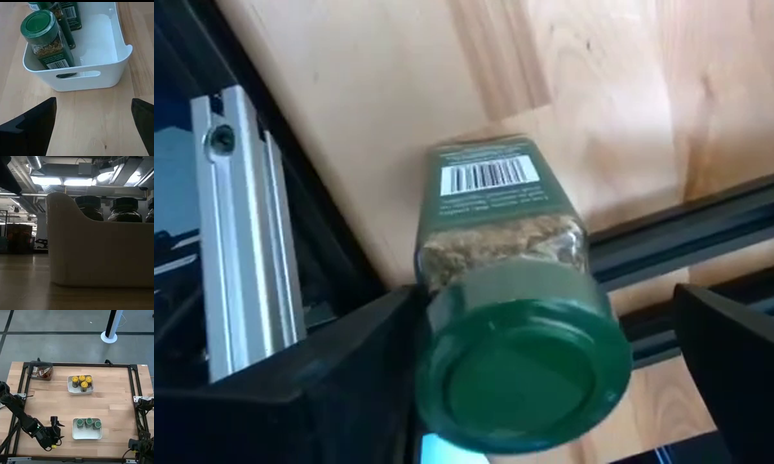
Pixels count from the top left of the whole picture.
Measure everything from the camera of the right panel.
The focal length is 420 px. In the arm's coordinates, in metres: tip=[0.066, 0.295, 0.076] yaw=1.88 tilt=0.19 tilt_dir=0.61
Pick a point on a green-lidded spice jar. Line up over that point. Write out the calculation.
Green-lidded spice jar: pixel (515, 290)
Where the gripper would land: (557, 302)
Error right in the picture ~ -0.012 m
Error up in the picture ~ 0.022 m
Picture right, in the arm's axes = (cos(yaw), sin(yaw)) = (cos(1.88), sin(1.88)) = (-0.304, 0.953)
Picture up, in the arm's axes = (-sin(yaw), cos(yaw)) = (-0.953, -0.304)
Move = error right * picture right + error up * picture up = -0.012 * (-0.304, 0.953) + 0.022 * (-0.953, -0.304) = (-0.017, -0.018) m
New position = tip + move = (0.066, 0.295) + (-0.017, -0.018) = (0.049, 0.277) m
Distance to move = sqrt((-0.017)**2 + (-0.018)**2) = 0.025 m
Already lined up (within 0.02 m)? 0.025 >= 0.02, so no
